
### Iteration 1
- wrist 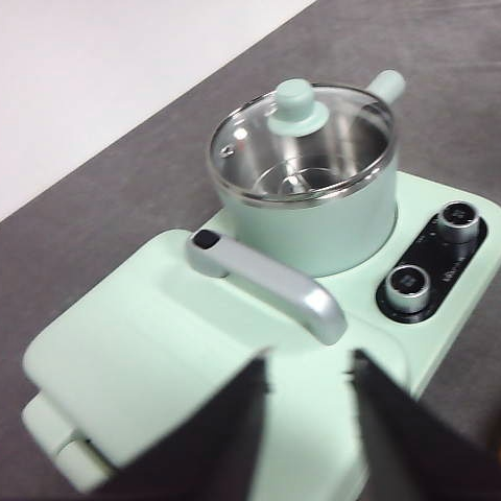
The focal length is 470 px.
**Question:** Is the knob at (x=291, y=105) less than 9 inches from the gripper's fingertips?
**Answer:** no


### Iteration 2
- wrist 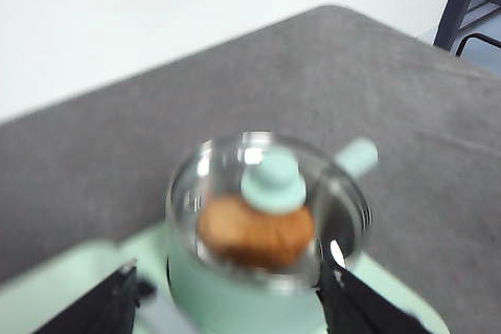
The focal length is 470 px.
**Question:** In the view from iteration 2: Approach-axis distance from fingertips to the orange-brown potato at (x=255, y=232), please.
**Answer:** around 8.3 inches

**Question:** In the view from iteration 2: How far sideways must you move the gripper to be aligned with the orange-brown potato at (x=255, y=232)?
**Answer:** 0.7 inches right

